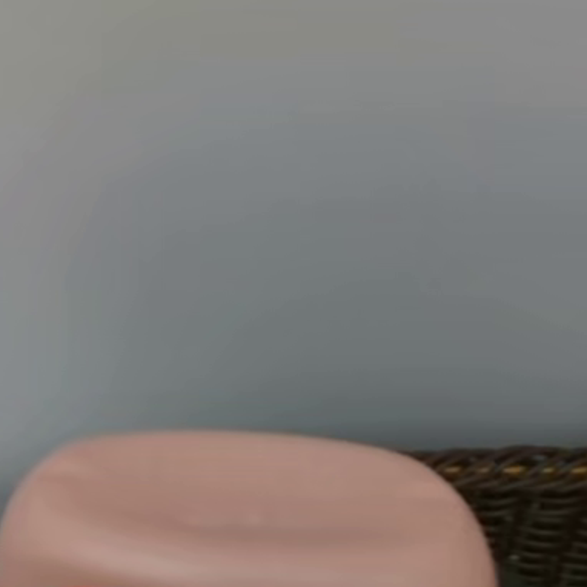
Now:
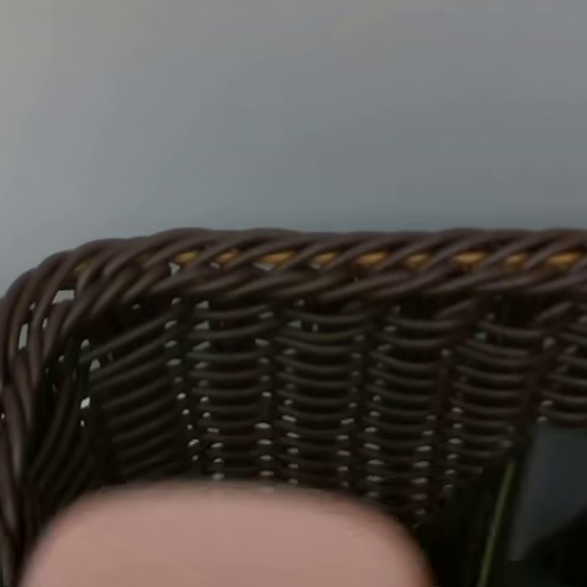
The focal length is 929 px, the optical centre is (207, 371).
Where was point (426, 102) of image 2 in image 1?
[320, 352]
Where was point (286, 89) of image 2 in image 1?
[230, 347]
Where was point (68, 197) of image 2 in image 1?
[90, 407]
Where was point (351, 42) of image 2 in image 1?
[268, 323]
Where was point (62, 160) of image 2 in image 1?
[87, 387]
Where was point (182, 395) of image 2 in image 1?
hidden
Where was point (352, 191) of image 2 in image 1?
[278, 401]
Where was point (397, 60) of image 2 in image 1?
[298, 332]
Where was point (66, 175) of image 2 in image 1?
[89, 395]
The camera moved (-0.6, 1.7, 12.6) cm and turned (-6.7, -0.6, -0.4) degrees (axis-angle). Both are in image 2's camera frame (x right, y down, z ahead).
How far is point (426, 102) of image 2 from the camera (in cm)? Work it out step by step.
Match in image 1: (320, 352)
Lens distortion: small
Without the rotation = (320, 352) rotated by (6.7, 0.6, 0.4) degrees = (332, 243)
Shift in y = 243 − 102 = 141 px
Pixels from centre = 243 − 371 = -128 px
Depth = (focal length × move down − pixels from centre × move ahead) / shift = (929 × 1.7 − (-128) × 12.6) / 141 = (1579.3 − (-1612.8)) / 141 = 3192.1 / 141 = 22.6 cm
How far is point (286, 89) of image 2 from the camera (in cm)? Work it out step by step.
Match in image 1: (230, 347)
Lens distortion: small
Without the rotation = (230, 347) rotated by (6.7, 0.6, 0.4) degrees = (241, 238)
Shift in y = 238 − 89 = 149 px
Pixels from centre = 238 − 371 = -133 px
Depth = (focal length × move down − pixels from centre × move ahead) / shift = (929 × 1.7 − (-133) × 12.6) / 149 = (1579.3 − (-1675.8)) / 149 = 3255.1 / 149 = 21.8 cm
